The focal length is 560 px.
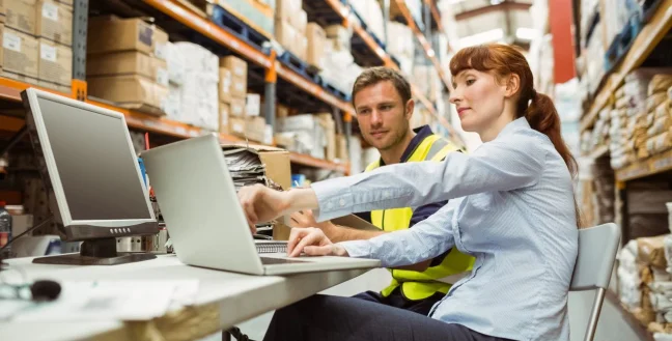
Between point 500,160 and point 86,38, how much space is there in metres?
2.16

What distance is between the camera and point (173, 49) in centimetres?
312

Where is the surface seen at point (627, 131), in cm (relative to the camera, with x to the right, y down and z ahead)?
(183, -25, 352)

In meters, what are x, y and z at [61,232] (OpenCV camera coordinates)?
(-0.62, 0.14, 1.26)

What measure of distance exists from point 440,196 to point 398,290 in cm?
82

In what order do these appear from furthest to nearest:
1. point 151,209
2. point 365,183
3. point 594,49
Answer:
point 594,49
point 151,209
point 365,183

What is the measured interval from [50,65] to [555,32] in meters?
6.98

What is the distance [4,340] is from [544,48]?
9.30 m

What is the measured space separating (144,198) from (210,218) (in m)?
0.59

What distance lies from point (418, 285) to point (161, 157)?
3.40 feet

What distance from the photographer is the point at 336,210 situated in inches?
46.7

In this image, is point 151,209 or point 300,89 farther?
point 300,89

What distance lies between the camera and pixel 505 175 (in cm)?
125

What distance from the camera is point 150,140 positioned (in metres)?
3.94

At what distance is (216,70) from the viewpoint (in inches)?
138

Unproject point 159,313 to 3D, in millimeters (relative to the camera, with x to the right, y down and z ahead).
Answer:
(-183, 148, 583)

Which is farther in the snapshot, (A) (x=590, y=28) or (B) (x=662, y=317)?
(A) (x=590, y=28)

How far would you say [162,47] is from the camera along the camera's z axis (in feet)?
9.75

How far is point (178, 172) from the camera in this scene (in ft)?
3.60

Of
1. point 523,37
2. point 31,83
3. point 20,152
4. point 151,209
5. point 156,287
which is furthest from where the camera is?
point 523,37

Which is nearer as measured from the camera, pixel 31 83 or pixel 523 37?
pixel 31 83

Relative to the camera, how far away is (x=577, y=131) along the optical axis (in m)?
7.36

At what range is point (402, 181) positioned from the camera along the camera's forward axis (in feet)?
4.00
